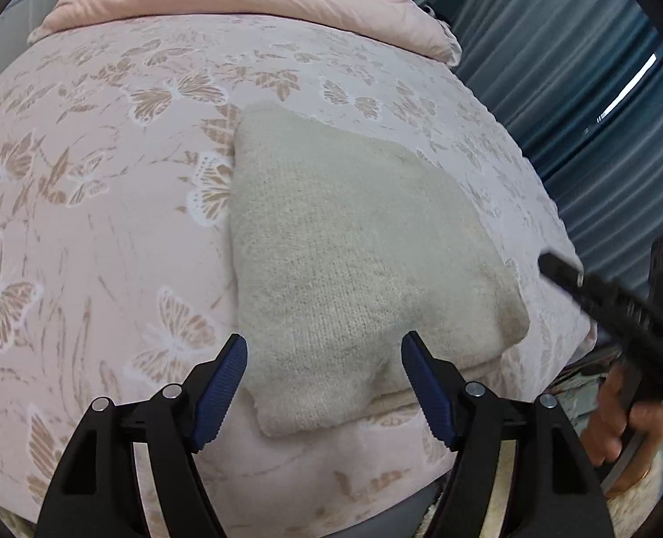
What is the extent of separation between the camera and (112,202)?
7.17 inches

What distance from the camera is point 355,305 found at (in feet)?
0.482

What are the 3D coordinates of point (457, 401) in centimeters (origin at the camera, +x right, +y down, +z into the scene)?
(4.0, 4.1, 7.1)

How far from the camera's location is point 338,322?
142 mm

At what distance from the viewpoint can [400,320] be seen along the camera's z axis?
154mm

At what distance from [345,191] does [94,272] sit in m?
0.207

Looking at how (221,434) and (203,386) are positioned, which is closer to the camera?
(203,386)

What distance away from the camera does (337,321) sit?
14.2 centimetres

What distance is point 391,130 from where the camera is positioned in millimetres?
416

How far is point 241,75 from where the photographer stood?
1.107 feet

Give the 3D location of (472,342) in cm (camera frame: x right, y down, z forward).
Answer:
(10.9, 5.7, 18.6)

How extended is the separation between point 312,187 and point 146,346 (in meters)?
0.163

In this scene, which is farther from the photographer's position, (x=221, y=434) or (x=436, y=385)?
(x=221, y=434)

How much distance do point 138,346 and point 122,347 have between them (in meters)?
0.014

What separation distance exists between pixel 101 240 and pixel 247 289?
0.471 ft

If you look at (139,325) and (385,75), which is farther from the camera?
(385,75)

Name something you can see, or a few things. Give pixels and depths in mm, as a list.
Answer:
- bed (102, 241): 166 mm

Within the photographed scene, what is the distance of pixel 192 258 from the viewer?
0.642ft
